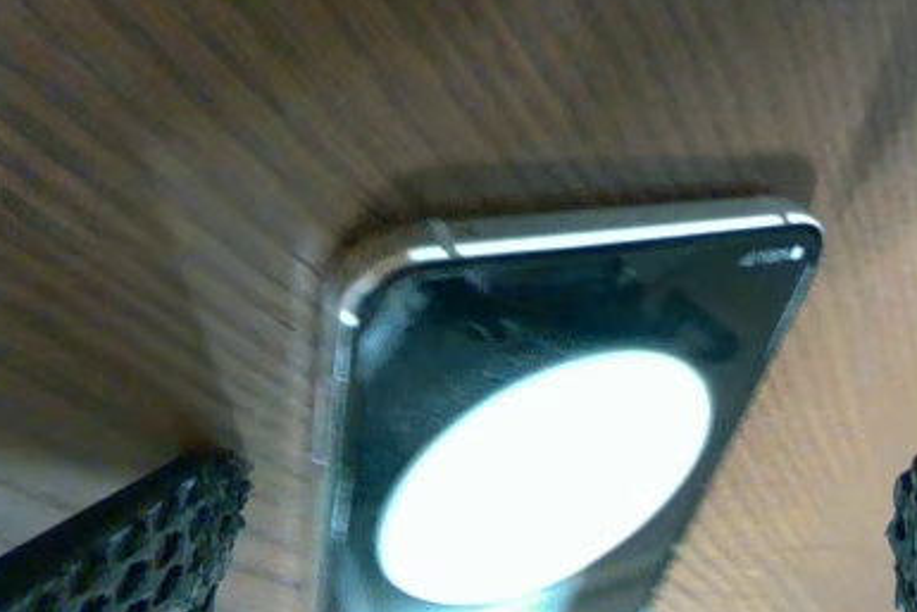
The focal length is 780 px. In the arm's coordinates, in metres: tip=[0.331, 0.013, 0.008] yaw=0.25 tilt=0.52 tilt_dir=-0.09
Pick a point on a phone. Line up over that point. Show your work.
Phone: at (556, 341)
Spot straight below the gripper: (510, 421)
Error right in the image ≈ 0.007 m
Error up in the image ≈ 0.012 m
Image right, in the arm's axes = (cos(yaw), sin(yaw)) = (cos(0.25), sin(0.25)) = (0.969, 0.247)
Image up, in the arm's axes = (-sin(yaw), cos(yaw)) = (-0.247, 0.969)
Move = error right * image right + error up * image up = 0.007 * (0.969, 0.247) + 0.012 * (-0.247, 0.969) = (0.004, 0.013) m
Goal = tip + move = (0.331, 0.013) + (0.004, 0.013) = (0.335, 0.026) m
Distance to move = sqrt(0.004^2 + 0.013^2) = 0.014 m
Lined up before moving (within 0.02 m)? 0.014 < 0.02, so yes
